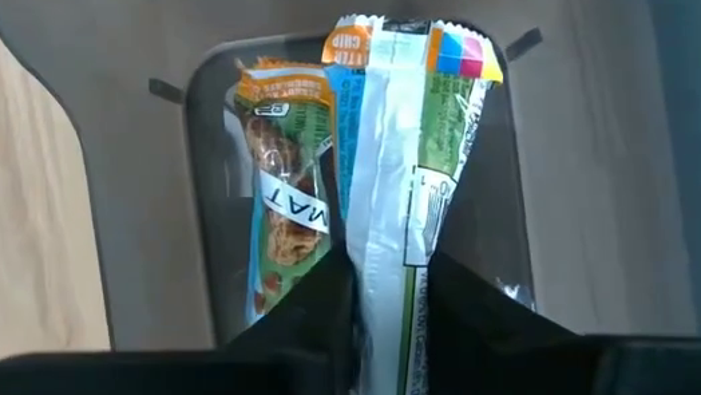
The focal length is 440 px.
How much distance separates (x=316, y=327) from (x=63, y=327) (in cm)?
14.8

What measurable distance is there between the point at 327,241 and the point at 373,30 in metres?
0.060

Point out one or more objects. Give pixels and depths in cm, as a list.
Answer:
- white-and-green granola bar [406,168]: 8.6 cm
- green-and-orange bar [285,209]: 12.5 cm

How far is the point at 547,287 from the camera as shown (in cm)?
16.7

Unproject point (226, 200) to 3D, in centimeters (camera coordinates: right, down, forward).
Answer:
(-4.7, 0.1, 16.4)

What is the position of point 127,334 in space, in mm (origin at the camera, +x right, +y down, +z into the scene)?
(-85, 52, 164)

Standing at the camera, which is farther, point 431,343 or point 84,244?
point 84,244

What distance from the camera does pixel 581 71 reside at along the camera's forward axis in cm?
16.6

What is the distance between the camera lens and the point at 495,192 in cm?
16.6

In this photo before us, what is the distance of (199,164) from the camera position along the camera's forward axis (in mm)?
163

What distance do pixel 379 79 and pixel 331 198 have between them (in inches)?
1.80

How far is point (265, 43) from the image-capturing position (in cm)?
16.3

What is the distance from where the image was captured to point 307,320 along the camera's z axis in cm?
6.6

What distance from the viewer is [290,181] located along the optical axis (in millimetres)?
125

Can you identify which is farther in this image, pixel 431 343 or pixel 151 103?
pixel 151 103

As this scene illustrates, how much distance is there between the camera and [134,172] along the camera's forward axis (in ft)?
0.534

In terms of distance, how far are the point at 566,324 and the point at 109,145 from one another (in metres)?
0.187
